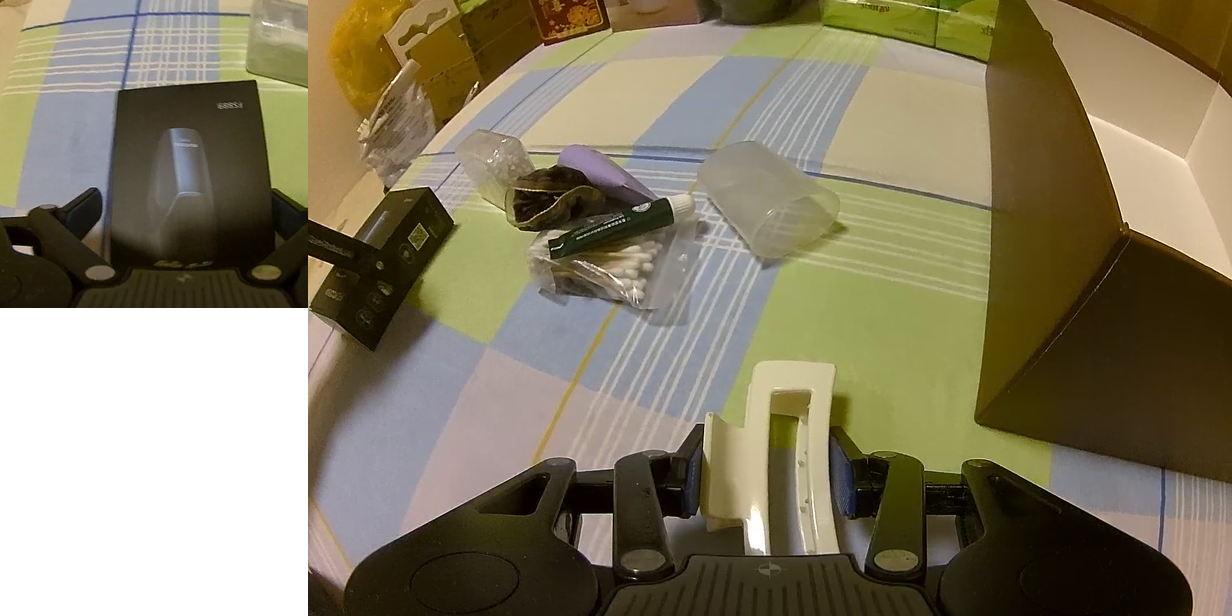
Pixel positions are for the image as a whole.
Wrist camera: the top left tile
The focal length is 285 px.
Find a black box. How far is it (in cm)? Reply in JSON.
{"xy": [189, 162], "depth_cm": 12.3}
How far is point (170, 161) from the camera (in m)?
0.124
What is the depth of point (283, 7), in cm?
16.2
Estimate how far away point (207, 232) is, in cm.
11.1
